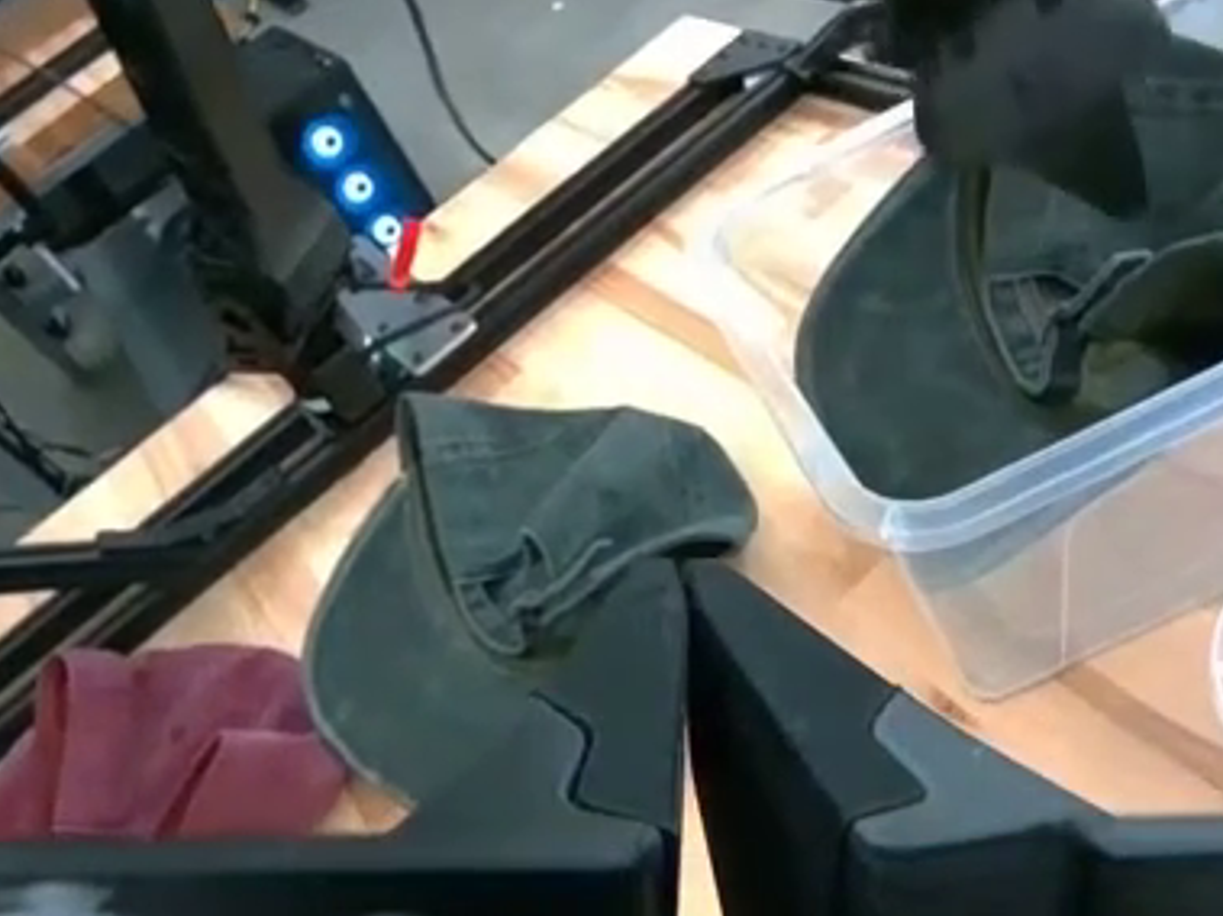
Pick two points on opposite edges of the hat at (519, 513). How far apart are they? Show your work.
True size ≈ 20.4 cm
Endpoints: (310, 683), (644, 413)
Size in pixels = √((644 - 310)² + (683 - 413)²) = 429 px
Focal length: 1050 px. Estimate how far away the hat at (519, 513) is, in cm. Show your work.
Distance = focal length × true size / size in pixels = 1050 × 20.4 / 429 = 49.9 cm
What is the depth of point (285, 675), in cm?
53.4
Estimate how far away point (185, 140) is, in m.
0.486
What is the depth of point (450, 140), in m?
2.867
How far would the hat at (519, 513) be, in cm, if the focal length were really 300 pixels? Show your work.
Distance = focal length × true size / size in pixels = 300 × 20.4 / 429 = 14.3 cm
